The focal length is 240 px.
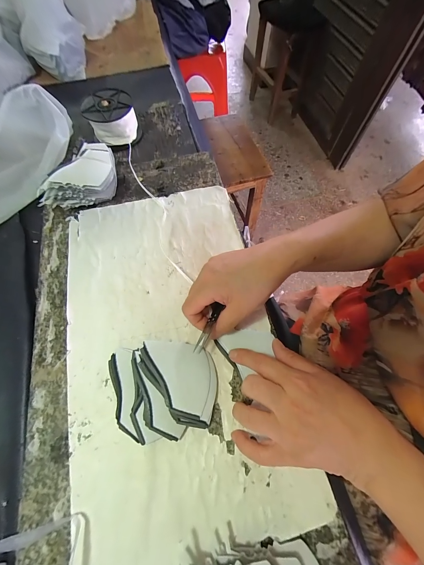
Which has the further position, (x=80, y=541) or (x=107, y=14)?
(x=107, y=14)

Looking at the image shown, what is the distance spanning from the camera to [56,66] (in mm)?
556

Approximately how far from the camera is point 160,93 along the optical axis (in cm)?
58.5

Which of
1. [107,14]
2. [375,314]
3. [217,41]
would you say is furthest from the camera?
[217,41]

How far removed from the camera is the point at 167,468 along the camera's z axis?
0.796 feet

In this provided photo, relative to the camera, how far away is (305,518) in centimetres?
22.6

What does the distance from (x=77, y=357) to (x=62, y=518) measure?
0.148 metres

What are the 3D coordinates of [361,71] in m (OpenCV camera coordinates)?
(0.711, -1.005, 1.132)

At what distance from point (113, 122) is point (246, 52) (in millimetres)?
2462

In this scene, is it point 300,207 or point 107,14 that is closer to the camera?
point 107,14

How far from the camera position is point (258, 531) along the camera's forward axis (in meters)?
0.222

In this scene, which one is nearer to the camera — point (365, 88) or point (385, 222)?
point (385, 222)

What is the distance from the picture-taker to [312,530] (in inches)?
8.73

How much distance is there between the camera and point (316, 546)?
219mm

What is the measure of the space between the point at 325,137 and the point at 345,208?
1.782 ft

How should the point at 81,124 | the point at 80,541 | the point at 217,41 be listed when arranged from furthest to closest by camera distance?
the point at 217,41 > the point at 81,124 > the point at 80,541

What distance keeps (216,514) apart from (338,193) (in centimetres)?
156.9

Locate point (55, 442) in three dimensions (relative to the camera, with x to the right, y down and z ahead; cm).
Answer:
(-16.7, 17.0, 25.2)

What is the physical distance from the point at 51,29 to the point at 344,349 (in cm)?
86.7

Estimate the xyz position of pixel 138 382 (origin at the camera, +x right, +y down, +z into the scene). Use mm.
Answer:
(-82, 111, 265)

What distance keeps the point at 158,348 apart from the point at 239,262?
135 millimetres

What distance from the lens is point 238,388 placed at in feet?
0.899

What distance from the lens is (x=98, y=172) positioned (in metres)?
0.355
